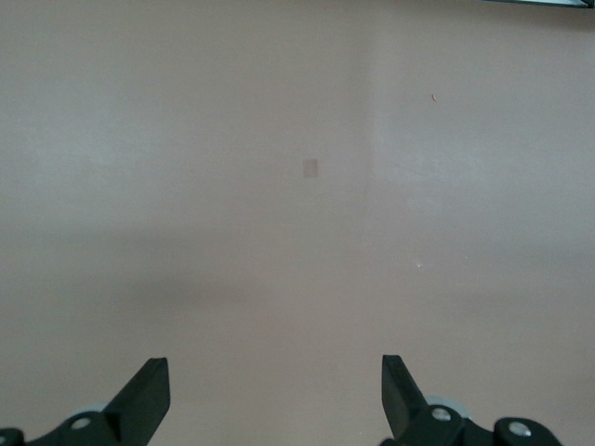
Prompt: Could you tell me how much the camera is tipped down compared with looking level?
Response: 84°

